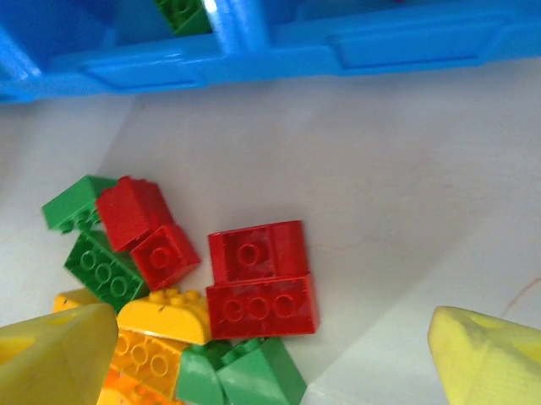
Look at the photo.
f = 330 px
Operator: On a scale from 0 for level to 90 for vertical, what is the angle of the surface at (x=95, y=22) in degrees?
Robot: approx. 89 deg
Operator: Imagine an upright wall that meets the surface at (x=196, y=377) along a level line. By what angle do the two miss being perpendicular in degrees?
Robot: approx. 0 deg
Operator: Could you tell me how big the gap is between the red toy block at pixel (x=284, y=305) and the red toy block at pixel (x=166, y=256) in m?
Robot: approx. 0.02 meters
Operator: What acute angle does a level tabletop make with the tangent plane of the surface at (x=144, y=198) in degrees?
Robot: approx. 86 deg
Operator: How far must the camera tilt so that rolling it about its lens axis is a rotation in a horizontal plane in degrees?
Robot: approx. 18 deg
